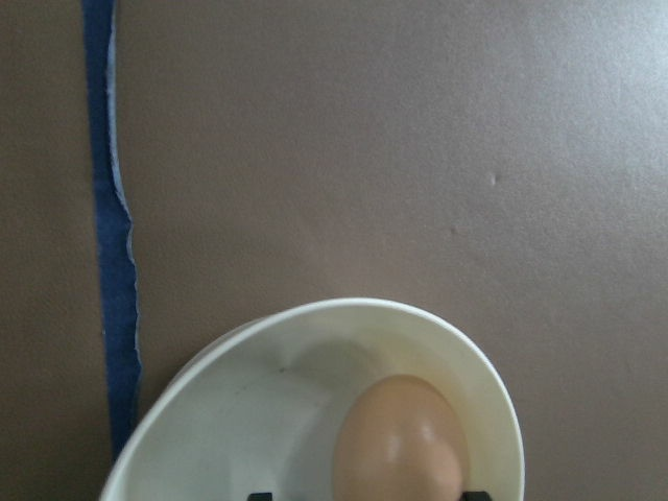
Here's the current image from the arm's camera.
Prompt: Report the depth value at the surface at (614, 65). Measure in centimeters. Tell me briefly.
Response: 21.9 centimeters from the camera.

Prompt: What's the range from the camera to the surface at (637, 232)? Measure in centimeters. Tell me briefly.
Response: Maybe 23.1 centimeters.

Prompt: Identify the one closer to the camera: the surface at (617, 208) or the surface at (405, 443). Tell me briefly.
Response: The closer one is the surface at (405, 443).

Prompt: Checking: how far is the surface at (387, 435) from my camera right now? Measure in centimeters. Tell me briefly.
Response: Close to 14.6 centimeters.

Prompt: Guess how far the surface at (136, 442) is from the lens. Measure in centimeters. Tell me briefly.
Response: Roughly 13.6 centimeters from the viewpoint.

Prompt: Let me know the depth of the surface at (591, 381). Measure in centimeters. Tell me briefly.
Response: Roughly 22.4 centimeters from the viewpoint.

